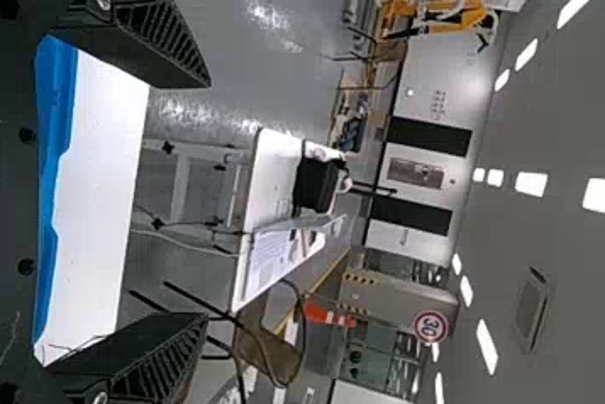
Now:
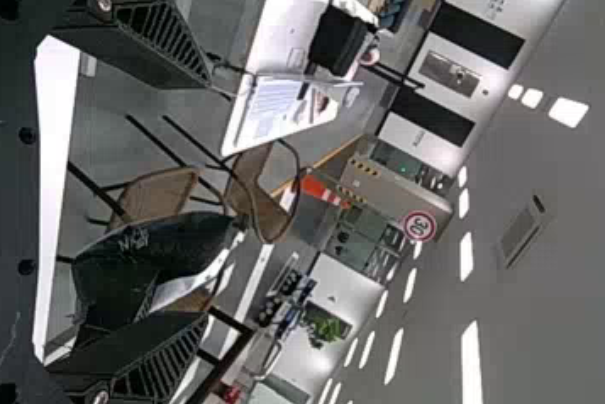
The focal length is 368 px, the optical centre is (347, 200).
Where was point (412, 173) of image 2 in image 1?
[407, 272]
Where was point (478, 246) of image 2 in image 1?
[496, 333]
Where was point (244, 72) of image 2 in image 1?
[243, 233]
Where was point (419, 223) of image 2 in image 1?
[429, 323]
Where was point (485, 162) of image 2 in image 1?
[473, 245]
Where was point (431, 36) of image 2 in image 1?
[389, 146]
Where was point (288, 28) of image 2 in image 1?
[273, 186]
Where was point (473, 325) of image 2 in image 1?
out of view
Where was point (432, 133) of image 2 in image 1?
[415, 229]
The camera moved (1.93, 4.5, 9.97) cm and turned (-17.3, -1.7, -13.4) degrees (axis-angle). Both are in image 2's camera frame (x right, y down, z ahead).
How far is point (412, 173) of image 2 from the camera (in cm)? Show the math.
Match in image 1: (407, 272)
Lens distortion: small
Corrected for the turn = (407, 272) rotated by (17.3, 1.7, 13.4) degrees = (412, 174)
Parallax in y = 174 - 173 = 1 px, too small to triangulate
Depth by eye ≈ 1022.6 cm
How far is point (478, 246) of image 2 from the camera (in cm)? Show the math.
Match in image 1: (496, 333)
Lens distortion: small
Corrected for the turn = (496, 333) rotated by (17.3, 1.7, 13.4) degrees = (477, 248)
Parallax in y = 248 - 246 = 2 px, too small to triangulate
Depth by eye ≈ 522.9 cm
